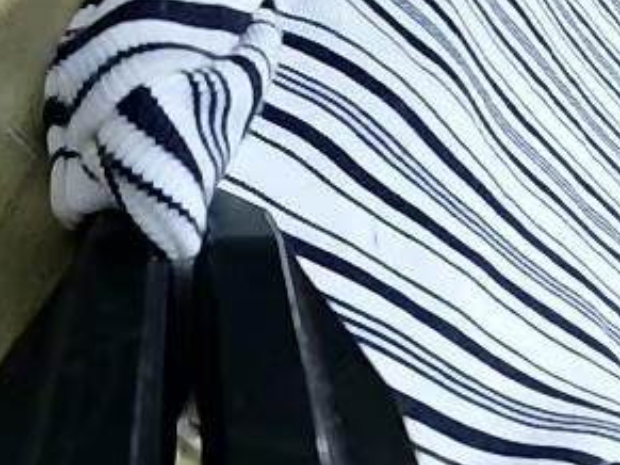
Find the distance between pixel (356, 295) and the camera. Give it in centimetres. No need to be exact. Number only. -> 12
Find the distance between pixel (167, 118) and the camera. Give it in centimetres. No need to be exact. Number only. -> 8
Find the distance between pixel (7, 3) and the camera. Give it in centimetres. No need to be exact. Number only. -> 9
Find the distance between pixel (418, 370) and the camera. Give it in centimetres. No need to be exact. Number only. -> 12
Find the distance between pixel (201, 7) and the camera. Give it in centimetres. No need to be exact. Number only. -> 10
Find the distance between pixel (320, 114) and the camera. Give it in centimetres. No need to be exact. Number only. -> 12
